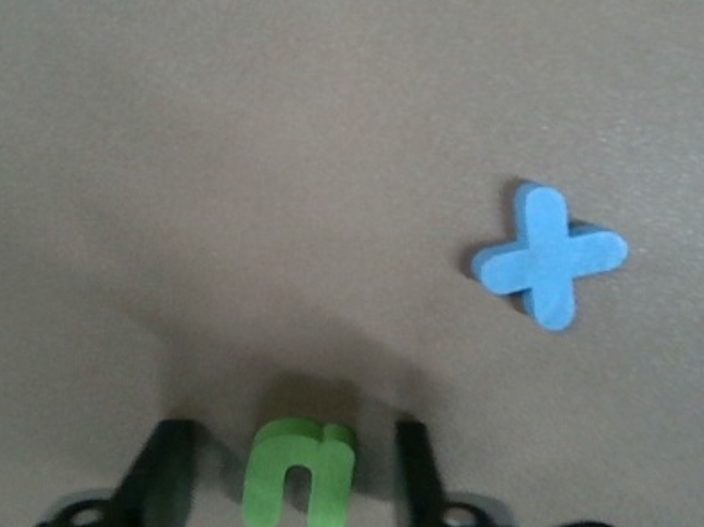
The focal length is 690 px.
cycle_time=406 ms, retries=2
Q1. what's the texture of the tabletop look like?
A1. Fine, slightly speckled grain

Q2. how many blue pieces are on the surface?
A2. There is one blue piece.

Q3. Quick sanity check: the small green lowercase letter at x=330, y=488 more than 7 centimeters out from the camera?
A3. yes

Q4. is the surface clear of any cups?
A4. Yes, no cups

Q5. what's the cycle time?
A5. The cycle time is 406 ms.

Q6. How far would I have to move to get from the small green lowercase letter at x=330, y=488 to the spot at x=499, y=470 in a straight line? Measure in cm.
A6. The real-world distance between the small green lowercase letter at x=330, y=488 and the spot at x=499, y=470 is approximately 3.9 centimeters.

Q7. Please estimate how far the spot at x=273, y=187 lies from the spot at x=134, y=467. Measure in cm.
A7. Straight-line distance, the spot at x=273, y=187 to the spot at x=134, y=467: 6.2 centimeters.

